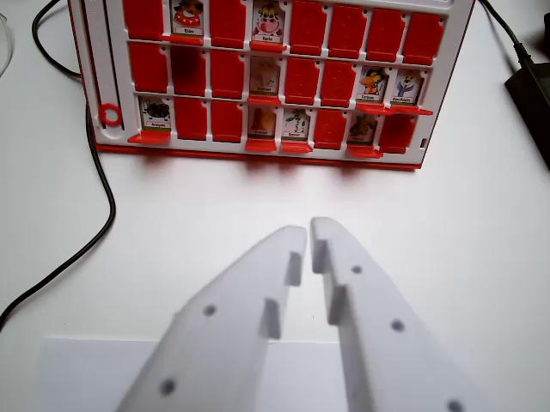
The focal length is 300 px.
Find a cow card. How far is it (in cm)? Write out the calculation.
Pixel: (268, 16)
Edges: (252, 21), (283, 22)
Apparent size = sqrt((283 - 252)^2 + (22 - 21)^2) = 31 px
Real size: about 2.4 cm
Distance from the camera = focal length * real size / apparent size = 300 * 2.4 / 31 = 23.2 cm
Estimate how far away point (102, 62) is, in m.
0.239
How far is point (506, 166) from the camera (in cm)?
32.0
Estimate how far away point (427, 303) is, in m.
0.264
